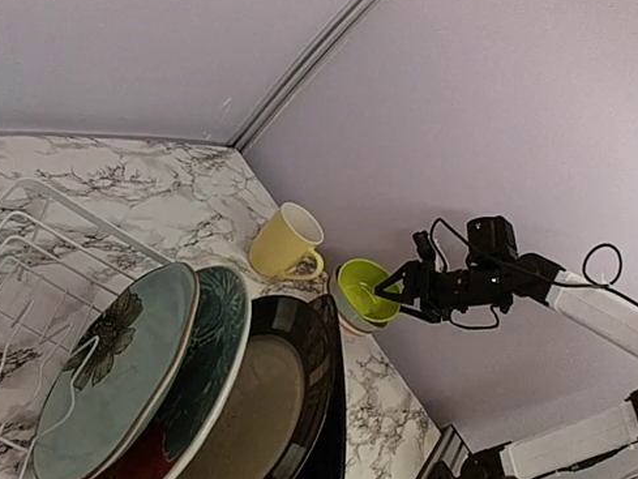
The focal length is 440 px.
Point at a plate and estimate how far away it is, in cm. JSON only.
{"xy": [105, 397], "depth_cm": 26.4}
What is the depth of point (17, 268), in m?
0.40
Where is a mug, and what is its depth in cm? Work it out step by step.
Position in the image: (290, 236)
Opposite edges: (286, 202), (286, 278)
Size in pixels = 278 - 202 = 76 px
Actual size ~ 11.6 cm
Distance from the camera = focal length * actual size / size in pixels = 440 * 11.6 / 76 = 67.2 cm
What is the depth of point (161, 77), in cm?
62.5
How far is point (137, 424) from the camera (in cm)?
21.9
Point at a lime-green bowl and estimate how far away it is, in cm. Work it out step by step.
Position in the image: (360, 276)
Opposite edges: (352, 260), (387, 321)
Size in pixels = sqrt((387 - 352)**2 + (321 - 260)**2) = 70 px
Actual size ~ 11.3 cm
Distance from the camera = focal length * actual size / size in pixels = 440 * 11.3 / 70 = 71.0 cm
